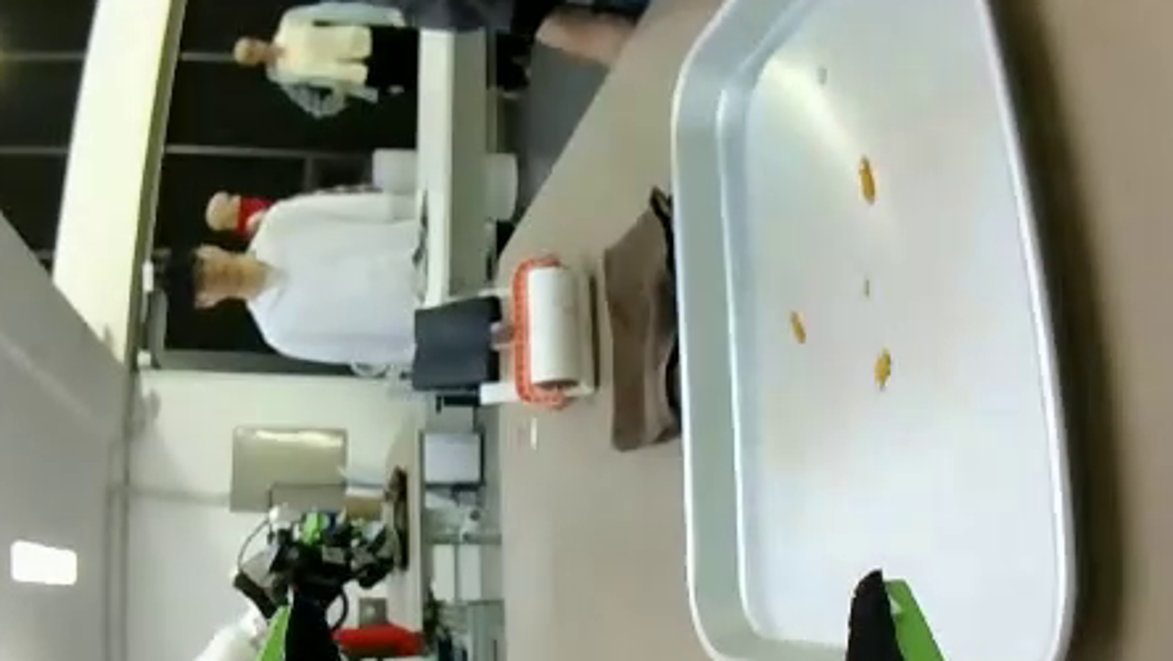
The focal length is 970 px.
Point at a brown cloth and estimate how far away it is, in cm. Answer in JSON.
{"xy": [643, 260], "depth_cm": 69.5}
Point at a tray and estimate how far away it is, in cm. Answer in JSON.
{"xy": [849, 70], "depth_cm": 43.2}
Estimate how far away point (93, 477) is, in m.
5.00
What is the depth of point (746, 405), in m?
0.54
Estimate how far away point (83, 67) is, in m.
5.64
